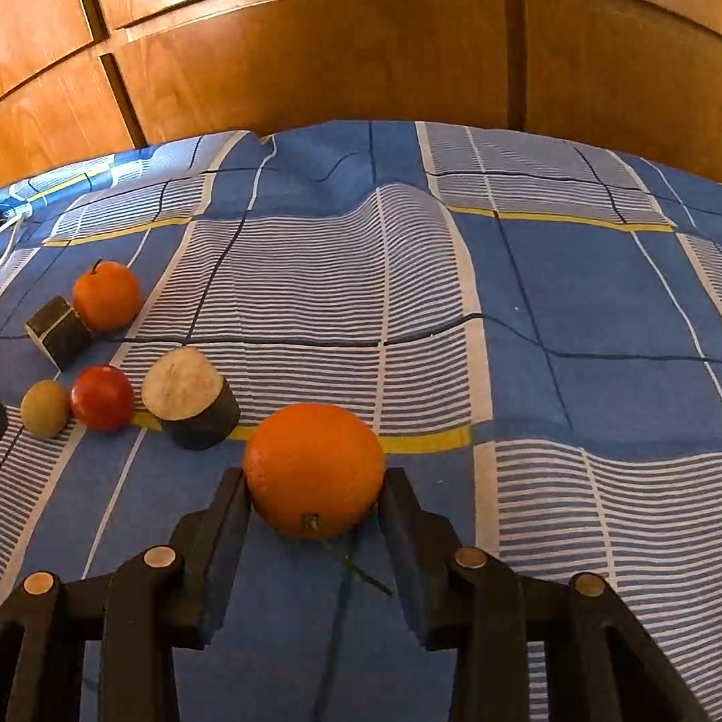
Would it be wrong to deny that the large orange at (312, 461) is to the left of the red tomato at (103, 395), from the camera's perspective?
no
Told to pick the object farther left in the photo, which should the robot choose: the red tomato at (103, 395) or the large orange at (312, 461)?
the red tomato
